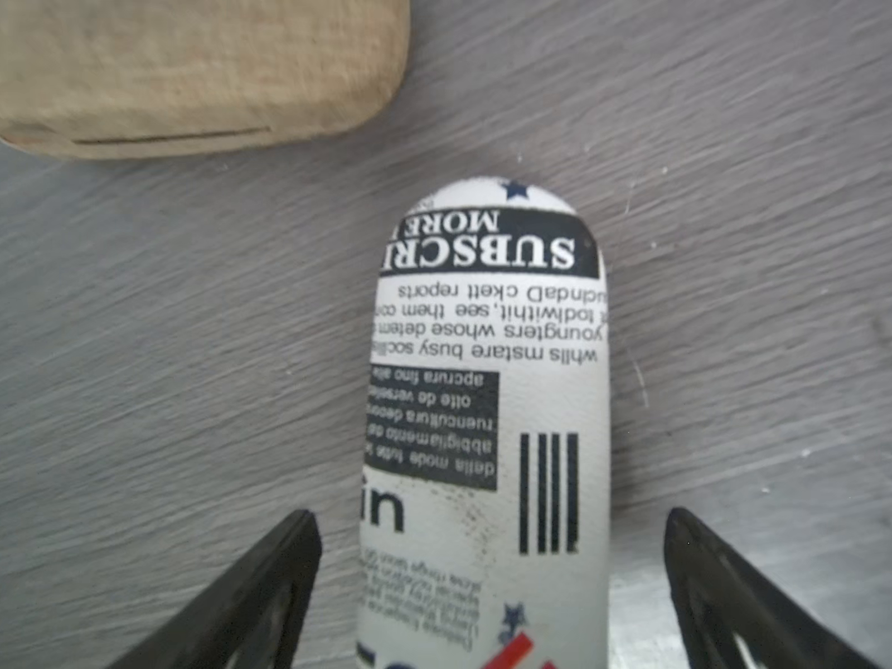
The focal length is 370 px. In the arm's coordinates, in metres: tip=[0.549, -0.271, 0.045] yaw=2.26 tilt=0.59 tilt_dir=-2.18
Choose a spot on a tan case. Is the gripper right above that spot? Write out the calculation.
Tan case: pixel (83, 77)
Going straight down, the gripper lands at: (492, 506)
Gap right in the picture: about -0.104 m
Gap up in the picture: about 0.113 m
Picture right, in the arm's axes = (cos(yaw), sin(yaw)) = (cos(2.26), sin(2.26)) = (-0.636, 0.772)
Picture up, in the arm's axes = (-sin(yaw), cos(yaw)) = (-0.772, -0.636)
Move = gap right * picture right + gap up * picture up = -0.104 * (-0.636, 0.772) + 0.113 * (-0.772, -0.636) = (-0.021, -0.152) m
Goal = tip + move = (0.549, -0.271) + (-0.021, -0.152) = (0.528, -0.423) m
Distance to move = sqrt((-0.021)^2 + (-0.152)^2) = 0.153 m
Lined up (within 0.02 m)? 0.153 >= 0.02, so no
